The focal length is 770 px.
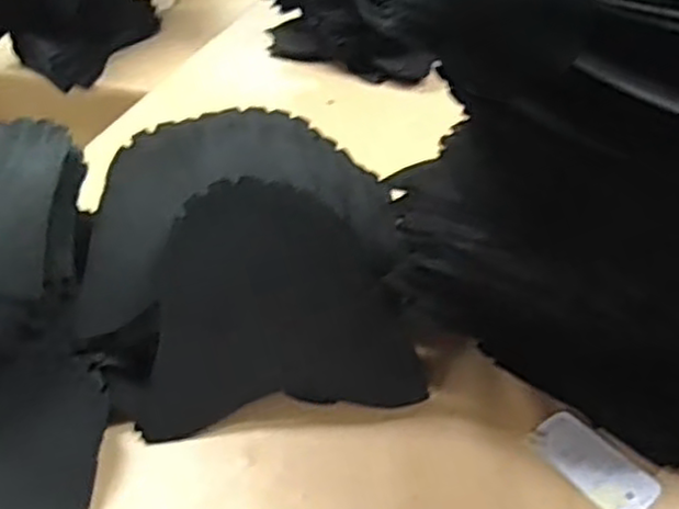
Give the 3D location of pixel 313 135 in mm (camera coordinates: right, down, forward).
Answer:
(-27, -121, 783)

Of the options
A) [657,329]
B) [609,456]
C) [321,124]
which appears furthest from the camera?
[321,124]

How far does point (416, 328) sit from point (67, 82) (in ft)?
2.76

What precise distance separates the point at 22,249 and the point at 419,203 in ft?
1.17

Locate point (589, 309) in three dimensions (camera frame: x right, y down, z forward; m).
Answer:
(0.167, 0.037, 0.519)

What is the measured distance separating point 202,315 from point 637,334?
0.37m

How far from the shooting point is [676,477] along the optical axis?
61.7cm

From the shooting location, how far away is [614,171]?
0.45m

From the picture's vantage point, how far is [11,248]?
2.247 feet

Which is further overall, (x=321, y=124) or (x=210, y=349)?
(x=321, y=124)

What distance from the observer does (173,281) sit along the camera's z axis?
69.3 centimetres

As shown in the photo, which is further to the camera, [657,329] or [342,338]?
[342,338]

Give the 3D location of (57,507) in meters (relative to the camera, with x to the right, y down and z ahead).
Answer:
(-0.231, 0.207, 0.624)

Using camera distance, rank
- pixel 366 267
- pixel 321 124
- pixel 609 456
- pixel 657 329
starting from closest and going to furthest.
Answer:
pixel 657 329 < pixel 609 456 < pixel 366 267 < pixel 321 124

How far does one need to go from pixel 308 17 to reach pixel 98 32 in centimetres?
38.4

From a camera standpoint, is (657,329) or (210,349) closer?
(657,329)

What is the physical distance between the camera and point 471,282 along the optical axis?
59.8 centimetres

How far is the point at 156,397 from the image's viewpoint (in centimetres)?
68.6

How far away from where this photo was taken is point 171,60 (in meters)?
1.35

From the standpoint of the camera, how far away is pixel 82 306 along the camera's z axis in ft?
2.31

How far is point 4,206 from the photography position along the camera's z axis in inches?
27.94

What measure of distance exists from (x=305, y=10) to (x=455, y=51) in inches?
26.90

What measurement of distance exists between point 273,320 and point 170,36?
0.88m
